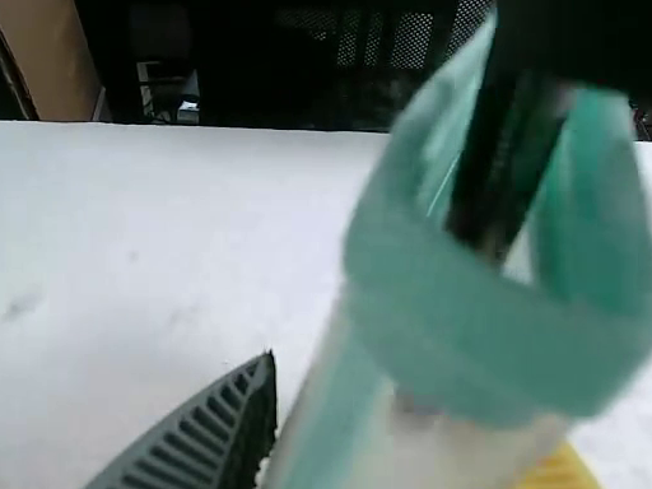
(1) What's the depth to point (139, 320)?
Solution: 31.7cm
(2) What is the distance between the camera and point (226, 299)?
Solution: 33.4cm
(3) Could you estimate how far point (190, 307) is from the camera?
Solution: 32.7cm
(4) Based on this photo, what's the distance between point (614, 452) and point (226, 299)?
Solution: 21.6cm
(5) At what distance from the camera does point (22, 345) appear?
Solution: 29.6cm
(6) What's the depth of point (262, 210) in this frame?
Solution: 40.1cm
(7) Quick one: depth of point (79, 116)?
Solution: 116.3cm
